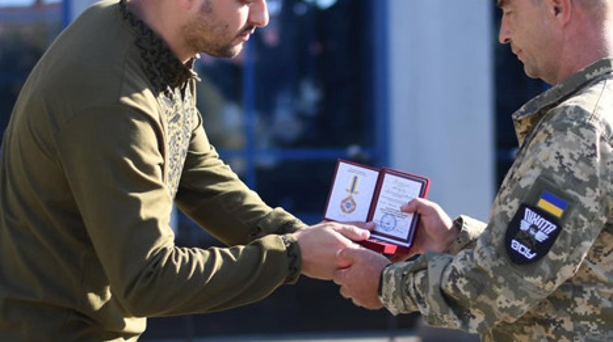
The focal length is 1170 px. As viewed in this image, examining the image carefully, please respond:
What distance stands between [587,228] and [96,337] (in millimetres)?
1284

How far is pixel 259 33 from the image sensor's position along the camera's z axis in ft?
45.3

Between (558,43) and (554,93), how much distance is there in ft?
0.48

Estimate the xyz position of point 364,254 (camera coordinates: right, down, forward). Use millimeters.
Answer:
(167, 242, 3379)

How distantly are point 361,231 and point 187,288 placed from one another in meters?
0.79

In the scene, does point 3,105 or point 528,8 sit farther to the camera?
point 3,105

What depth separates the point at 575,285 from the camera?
2962 millimetres

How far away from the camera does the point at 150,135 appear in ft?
9.68

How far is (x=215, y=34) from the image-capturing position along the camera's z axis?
3170 millimetres

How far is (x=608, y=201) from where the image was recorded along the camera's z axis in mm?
2857

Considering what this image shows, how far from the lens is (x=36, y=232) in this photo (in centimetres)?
297

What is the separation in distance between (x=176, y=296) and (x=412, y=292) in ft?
2.11

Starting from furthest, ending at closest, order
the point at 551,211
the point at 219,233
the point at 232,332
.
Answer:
the point at 232,332, the point at 219,233, the point at 551,211

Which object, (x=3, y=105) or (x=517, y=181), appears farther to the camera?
(x=3, y=105)

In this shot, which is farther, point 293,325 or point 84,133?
point 293,325

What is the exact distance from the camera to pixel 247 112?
1376 centimetres

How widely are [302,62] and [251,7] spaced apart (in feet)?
35.3

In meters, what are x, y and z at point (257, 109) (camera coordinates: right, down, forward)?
(-0.57, -0.73, 13.79)

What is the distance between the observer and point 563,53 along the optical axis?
10.2 feet

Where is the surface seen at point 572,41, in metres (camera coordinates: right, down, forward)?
(0.71, -0.35, 3.10)

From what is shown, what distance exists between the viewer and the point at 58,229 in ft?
9.79

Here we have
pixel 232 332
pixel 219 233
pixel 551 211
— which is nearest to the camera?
pixel 551 211

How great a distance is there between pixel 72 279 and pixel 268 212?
99 centimetres
